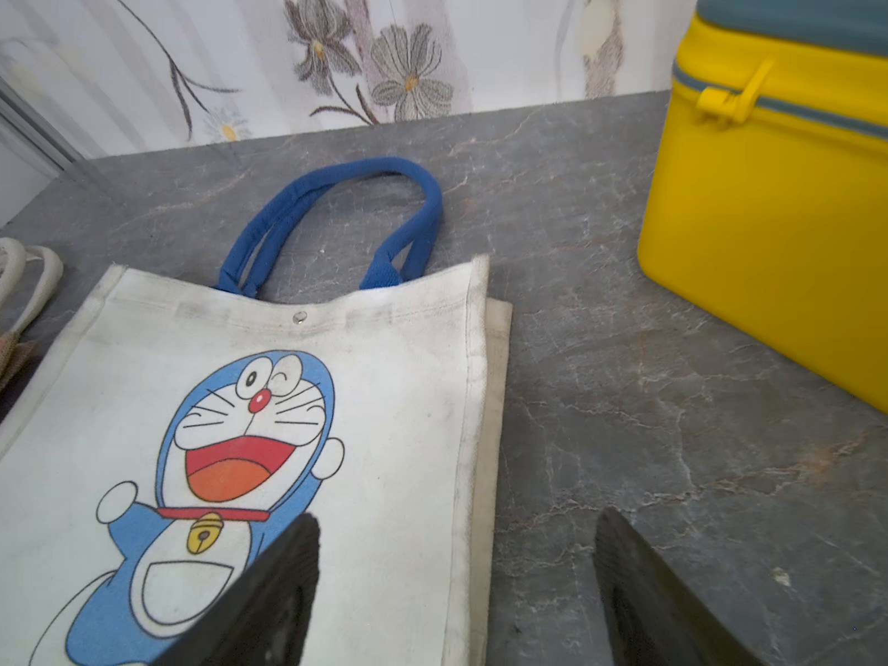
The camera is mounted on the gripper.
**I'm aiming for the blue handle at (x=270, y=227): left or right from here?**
Left

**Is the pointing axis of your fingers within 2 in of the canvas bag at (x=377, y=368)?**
No

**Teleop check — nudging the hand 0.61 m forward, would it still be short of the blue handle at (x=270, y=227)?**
No

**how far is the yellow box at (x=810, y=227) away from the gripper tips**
19 cm

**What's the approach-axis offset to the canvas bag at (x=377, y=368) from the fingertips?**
15 cm

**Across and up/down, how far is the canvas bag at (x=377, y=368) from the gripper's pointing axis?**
5 cm to the left; 5 cm down

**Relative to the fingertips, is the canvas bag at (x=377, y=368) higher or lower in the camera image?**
Higher

